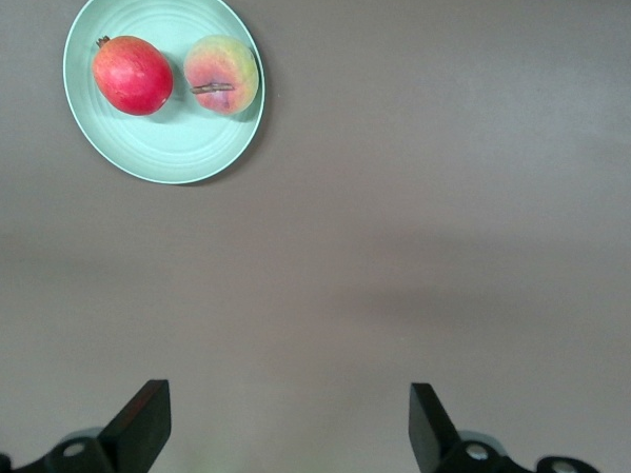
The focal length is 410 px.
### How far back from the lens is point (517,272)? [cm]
55.0

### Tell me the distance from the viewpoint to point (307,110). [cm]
49.2

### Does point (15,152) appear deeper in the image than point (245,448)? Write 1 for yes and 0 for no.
0

